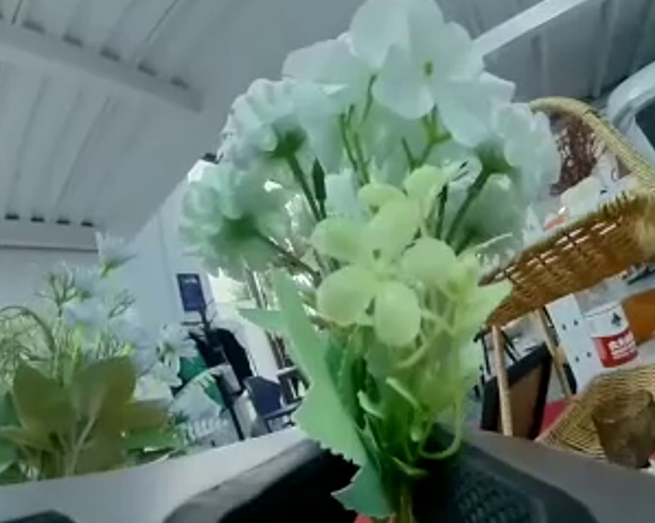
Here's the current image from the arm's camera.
- Camera-to-spot at pixel x=434, y=342 range in cm?
= 7.9
- between the spot at pixel x=601, y=90 and the spot at pixel x=158, y=184 which is further from camera
= spot at pixel x=158, y=184
- What's the distance from my viewpoint to the spot at pixel x=292, y=467 in cm?
= 7.2
- Estimate the camera's range to the spot at pixel x=507, y=18. (in cm)
= 94.8
- Which one is more distant from the lens: the spot at pixel x=401, y=246 or the spot at pixel x=513, y=47?
= spot at pixel x=513, y=47
- Kindly provide the distance between the spot at pixel x=401, y=246 and the spot at pixel x=158, y=184. (in cm)
= 306.3
